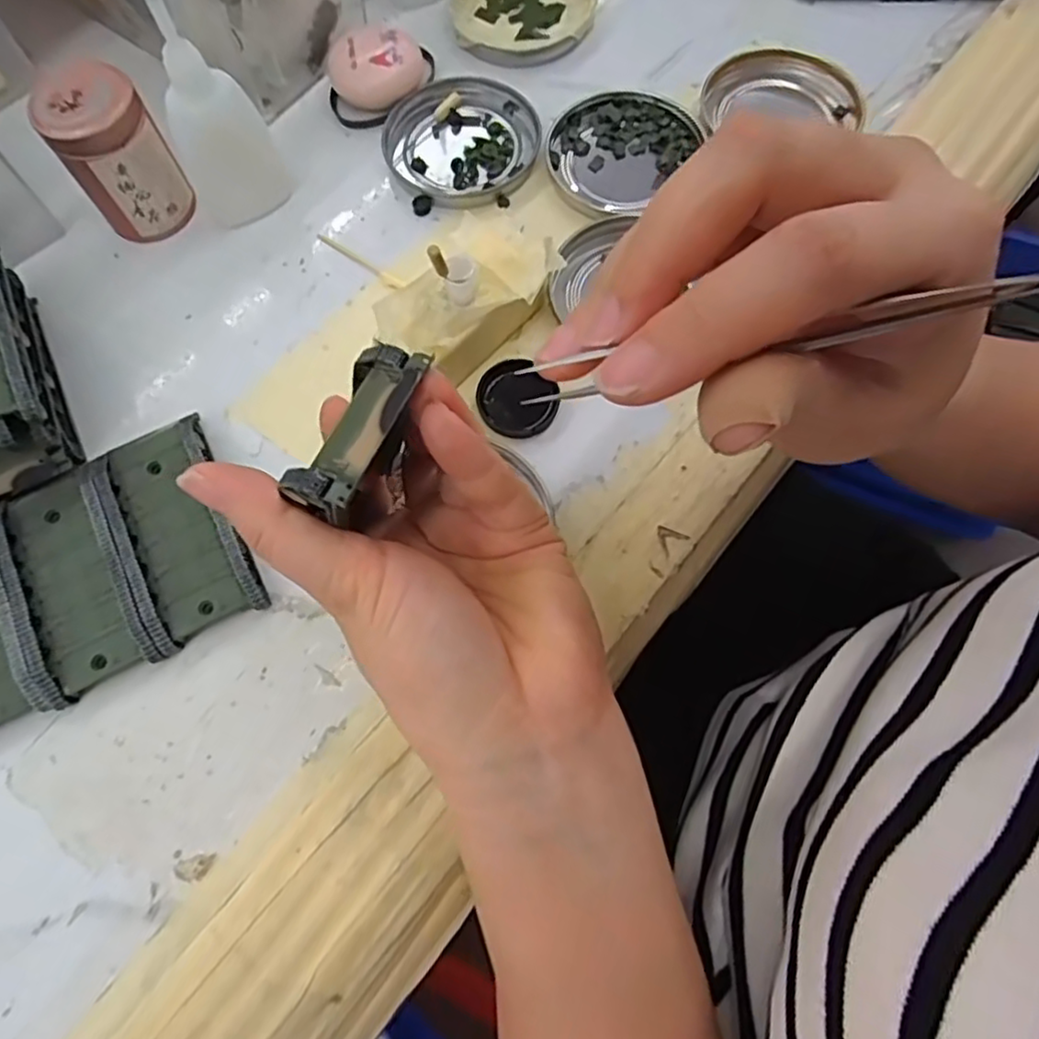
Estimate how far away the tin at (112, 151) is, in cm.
31.5
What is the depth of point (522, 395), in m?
0.297
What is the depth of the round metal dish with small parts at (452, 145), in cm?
35.0
